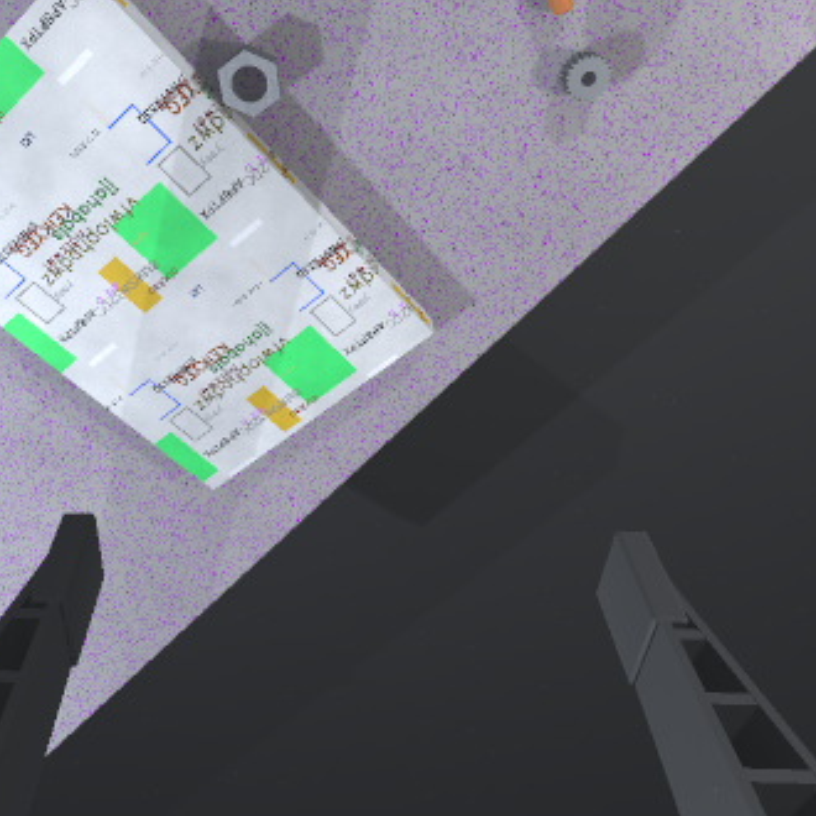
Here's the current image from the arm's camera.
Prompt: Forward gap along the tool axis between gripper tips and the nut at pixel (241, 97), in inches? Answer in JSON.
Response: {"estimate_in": 9.7}

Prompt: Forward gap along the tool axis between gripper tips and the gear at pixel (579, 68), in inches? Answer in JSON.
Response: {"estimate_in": 9.9}

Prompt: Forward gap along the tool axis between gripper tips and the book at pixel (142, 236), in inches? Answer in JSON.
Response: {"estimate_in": 9.5}

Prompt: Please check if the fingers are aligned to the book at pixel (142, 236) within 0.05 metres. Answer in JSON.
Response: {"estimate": false}

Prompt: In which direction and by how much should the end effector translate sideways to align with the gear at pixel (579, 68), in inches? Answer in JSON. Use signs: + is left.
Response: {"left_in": -4.3}

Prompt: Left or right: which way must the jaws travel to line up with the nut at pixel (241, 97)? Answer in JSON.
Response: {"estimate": "left"}

